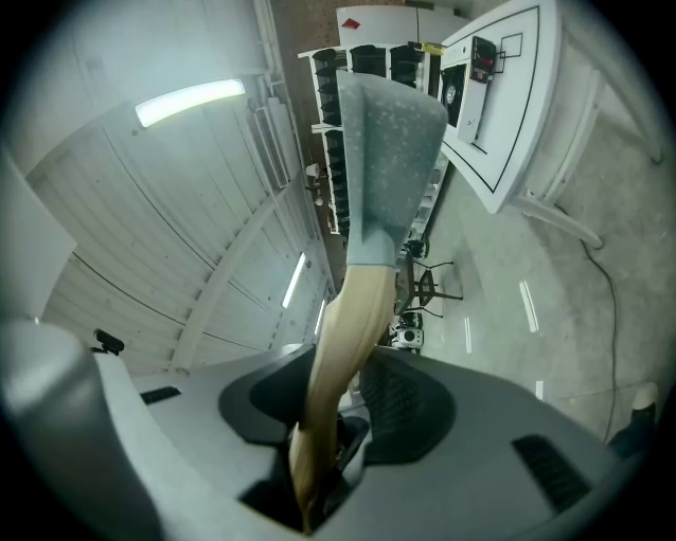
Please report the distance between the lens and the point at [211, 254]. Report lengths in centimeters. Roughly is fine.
approx. 158 centimetres
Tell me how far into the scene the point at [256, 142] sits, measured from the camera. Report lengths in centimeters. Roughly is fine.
approx. 178 centimetres
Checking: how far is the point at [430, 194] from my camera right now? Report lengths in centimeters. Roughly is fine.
approx. 208 centimetres
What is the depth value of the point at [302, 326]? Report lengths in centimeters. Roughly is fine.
approx. 461 centimetres
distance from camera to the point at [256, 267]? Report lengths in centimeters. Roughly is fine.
approx. 243 centimetres
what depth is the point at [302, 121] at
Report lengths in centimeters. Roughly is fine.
approx. 203 centimetres
